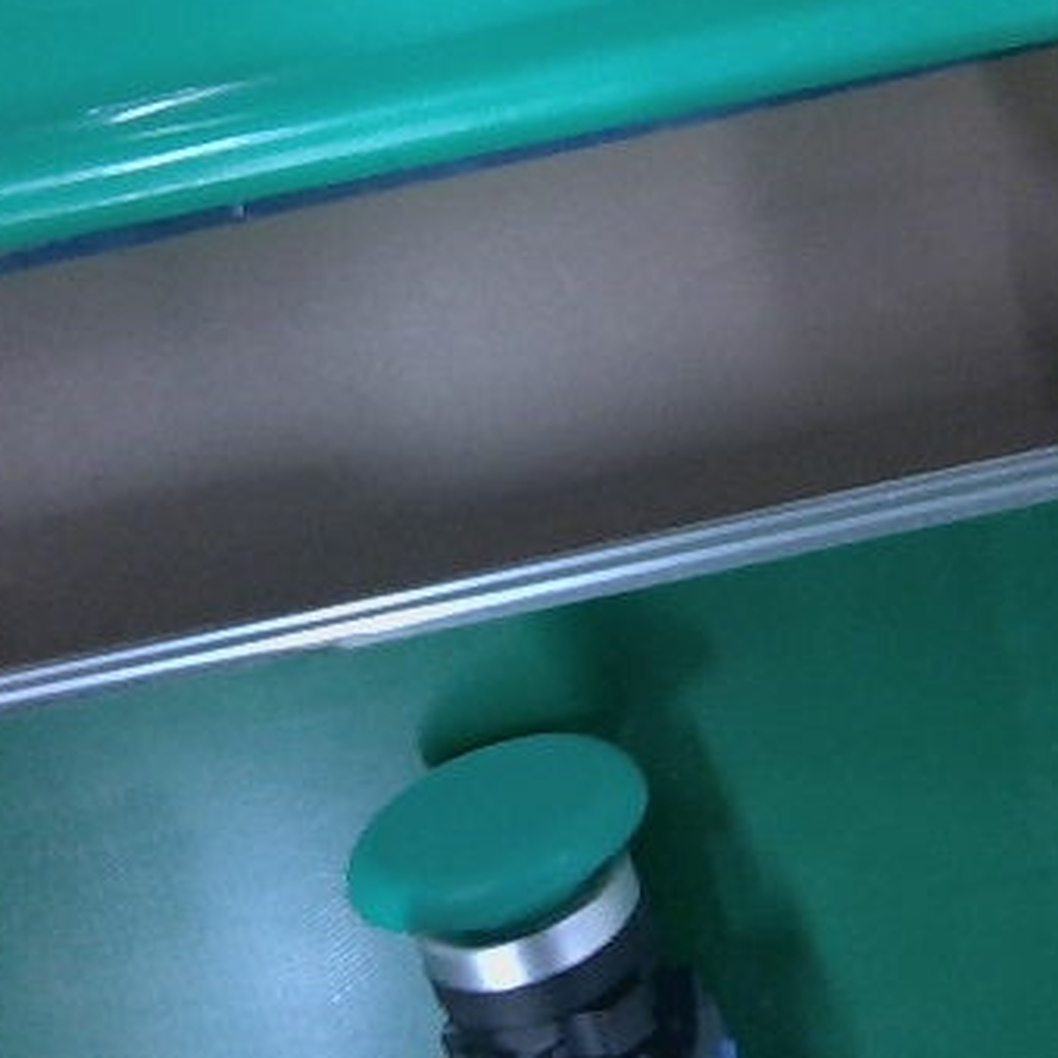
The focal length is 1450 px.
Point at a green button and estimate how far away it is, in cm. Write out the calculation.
Location: (482, 847)
Edge pixels: (351, 888), (644, 791)
Apparent span = sqrt((644 - 351)^2 + (888 - 791)^2) = 309 px
True span ≈ 4.0 cm
Distance from the camera = focal length * true span / apparent span = 1450 * 4.0 / 309 = 18.8 cm
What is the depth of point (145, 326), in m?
0.259
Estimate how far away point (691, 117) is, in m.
0.242
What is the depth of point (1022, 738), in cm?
19.2
